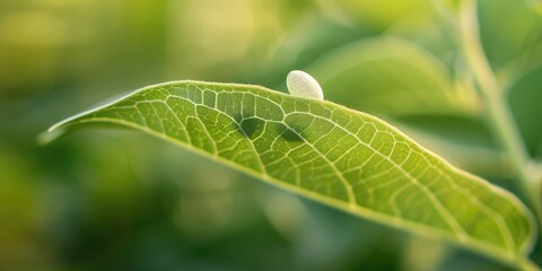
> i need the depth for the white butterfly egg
In camera coordinates, the white butterfly egg has a depth of 57 mm.
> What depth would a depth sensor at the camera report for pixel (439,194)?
From the lens, pixel (439,194) is about 67 mm away.
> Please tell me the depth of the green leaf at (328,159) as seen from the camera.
The estimated depth of the green leaf at (328,159) from the camera is 63 mm.
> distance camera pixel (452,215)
Measured from the camera, pixel (452,215) is 69 mm away.
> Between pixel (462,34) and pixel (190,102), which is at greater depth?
When pixel (462,34) and pixel (190,102) are compared by camera distance, the farther is pixel (462,34).
